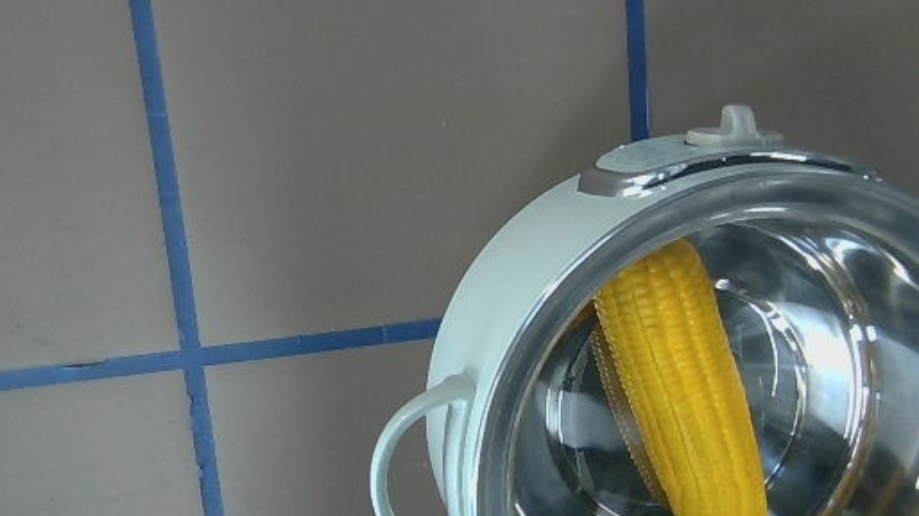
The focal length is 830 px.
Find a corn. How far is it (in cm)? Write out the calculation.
Pixel: (660, 318)
Edge pixels: (643, 441), (747, 409)
Span in pixels = sqrt((747 - 643)**2 + (441 - 409)**2) = 109 px
Real span ~ 4.7 cm
Depth = focal length * real span / span in pixels = 830 * 4.7 / 109 = 35.8 cm
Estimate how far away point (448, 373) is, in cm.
36.0
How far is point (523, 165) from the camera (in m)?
0.425
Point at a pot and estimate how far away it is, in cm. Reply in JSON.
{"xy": [858, 301], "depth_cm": 38.7}
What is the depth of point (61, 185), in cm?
40.0
